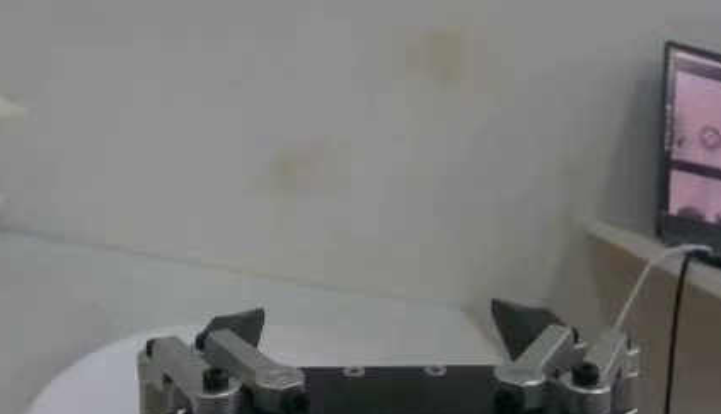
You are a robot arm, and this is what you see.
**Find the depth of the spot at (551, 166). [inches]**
29 inches.

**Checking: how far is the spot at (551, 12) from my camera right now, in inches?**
28 inches.

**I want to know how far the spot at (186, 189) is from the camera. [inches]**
27 inches.

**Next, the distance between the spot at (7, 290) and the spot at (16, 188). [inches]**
7 inches.

